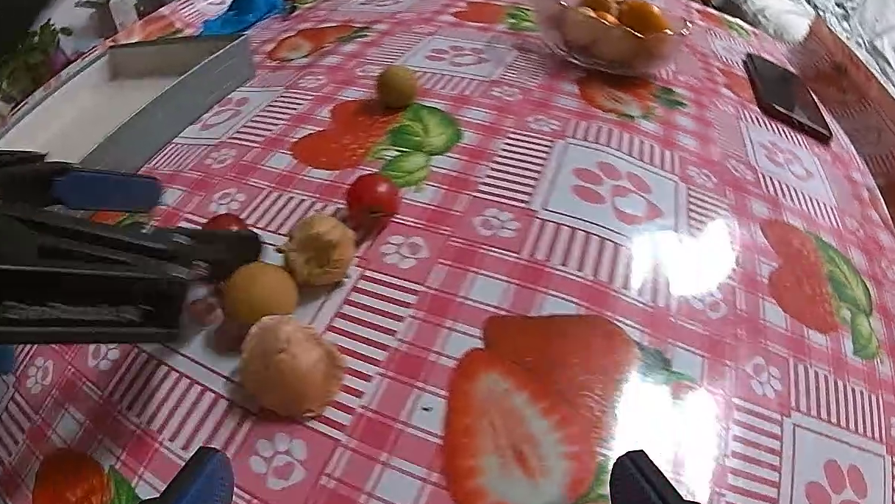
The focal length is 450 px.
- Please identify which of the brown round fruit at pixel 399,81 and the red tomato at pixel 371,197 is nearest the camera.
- The red tomato
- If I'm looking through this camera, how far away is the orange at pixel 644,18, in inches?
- 9.1 inches
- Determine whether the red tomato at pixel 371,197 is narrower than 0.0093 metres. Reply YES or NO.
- NO
